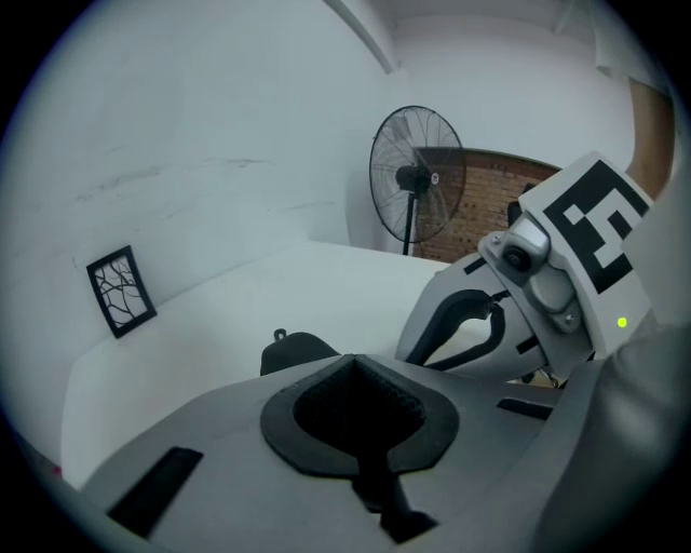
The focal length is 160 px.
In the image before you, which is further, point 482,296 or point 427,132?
point 427,132

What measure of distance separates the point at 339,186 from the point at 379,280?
60.4 cm

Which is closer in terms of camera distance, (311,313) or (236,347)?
(236,347)

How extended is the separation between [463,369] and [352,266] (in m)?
0.341

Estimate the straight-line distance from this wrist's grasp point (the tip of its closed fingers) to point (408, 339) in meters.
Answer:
0.038

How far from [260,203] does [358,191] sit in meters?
0.627

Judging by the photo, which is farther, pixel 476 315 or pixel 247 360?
pixel 247 360

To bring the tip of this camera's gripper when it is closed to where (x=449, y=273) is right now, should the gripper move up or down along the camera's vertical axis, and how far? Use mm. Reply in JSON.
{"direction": "up", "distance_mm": 54}

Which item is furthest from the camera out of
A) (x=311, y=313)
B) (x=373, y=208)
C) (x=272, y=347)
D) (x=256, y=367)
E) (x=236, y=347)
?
(x=373, y=208)

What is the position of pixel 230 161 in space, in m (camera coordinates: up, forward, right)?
(0.299, 0.319, -0.316)

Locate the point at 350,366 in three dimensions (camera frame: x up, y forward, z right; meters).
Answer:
(-0.060, 0.098, 0.000)

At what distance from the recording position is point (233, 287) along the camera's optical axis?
12.53 inches

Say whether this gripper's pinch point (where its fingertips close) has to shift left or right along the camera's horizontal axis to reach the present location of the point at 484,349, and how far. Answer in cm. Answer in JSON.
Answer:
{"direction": "right", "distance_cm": 8.1}

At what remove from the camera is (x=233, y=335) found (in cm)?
20.5

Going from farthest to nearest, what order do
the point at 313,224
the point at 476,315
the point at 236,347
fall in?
the point at 313,224
the point at 236,347
the point at 476,315

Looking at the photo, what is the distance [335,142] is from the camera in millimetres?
629

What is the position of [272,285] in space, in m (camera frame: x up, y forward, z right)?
(-0.023, 0.330, -0.168)

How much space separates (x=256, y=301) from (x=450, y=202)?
1307mm

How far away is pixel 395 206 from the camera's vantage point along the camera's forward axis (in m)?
0.908

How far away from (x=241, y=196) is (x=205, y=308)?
0.310m

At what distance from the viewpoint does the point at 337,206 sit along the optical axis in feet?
2.489

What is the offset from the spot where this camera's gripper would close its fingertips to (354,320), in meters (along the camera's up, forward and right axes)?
(-0.015, 0.132, -0.002)

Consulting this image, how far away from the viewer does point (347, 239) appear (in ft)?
2.932

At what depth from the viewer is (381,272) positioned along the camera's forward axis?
375 mm

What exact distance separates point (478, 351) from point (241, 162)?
586mm

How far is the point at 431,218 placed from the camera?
103.3 centimetres

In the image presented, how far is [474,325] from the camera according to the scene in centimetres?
21.3
